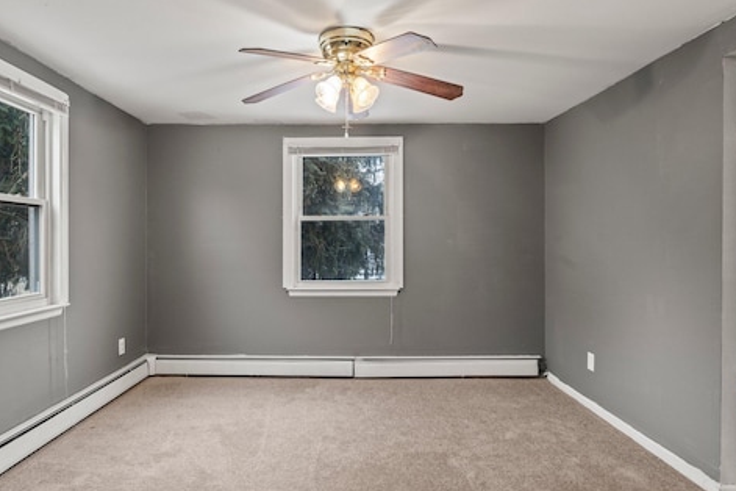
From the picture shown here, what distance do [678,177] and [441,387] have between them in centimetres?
236

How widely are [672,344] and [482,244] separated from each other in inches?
76.3

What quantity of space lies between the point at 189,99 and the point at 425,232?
2.26m

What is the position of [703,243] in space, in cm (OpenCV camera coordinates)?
(170, -1, 262)

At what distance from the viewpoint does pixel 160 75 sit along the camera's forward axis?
3.15 m

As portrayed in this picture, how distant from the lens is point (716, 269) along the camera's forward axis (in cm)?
253

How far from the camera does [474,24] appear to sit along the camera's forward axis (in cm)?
245

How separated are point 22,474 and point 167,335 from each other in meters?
2.01

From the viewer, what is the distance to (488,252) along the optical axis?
15.0 feet

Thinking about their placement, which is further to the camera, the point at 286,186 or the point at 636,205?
the point at 286,186

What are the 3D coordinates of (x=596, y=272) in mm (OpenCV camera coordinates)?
(1649, 199, 3715)

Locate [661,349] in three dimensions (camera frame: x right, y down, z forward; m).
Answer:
(1.68, 0.60, 2.94)

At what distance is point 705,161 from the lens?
2.60m

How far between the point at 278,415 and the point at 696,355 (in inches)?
99.6

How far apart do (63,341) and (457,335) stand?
3.12m

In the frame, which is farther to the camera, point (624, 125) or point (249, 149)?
point (249, 149)

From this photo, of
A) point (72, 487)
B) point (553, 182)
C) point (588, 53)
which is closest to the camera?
point (72, 487)

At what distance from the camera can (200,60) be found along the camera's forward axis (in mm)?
2867

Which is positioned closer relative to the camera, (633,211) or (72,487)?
(72,487)

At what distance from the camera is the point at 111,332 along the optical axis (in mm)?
3853

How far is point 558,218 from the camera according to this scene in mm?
4335

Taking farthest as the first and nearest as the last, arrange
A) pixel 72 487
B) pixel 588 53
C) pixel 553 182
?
pixel 553 182 > pixel 588 53 > pixel 72 487

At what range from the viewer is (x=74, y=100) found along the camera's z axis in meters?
3.30
